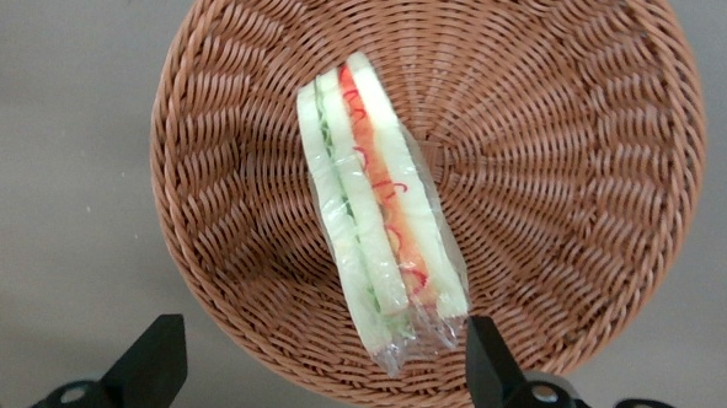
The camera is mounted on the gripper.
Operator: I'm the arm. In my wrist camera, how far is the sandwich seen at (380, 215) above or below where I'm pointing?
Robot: Up: 24 millimetres
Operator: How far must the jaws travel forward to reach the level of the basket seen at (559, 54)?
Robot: About 130 millimetres
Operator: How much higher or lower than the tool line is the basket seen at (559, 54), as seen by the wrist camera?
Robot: Up: 100 millimetres
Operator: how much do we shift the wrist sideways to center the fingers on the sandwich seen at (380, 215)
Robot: Right: 19 millimetres
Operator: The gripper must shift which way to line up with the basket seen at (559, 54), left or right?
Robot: Right
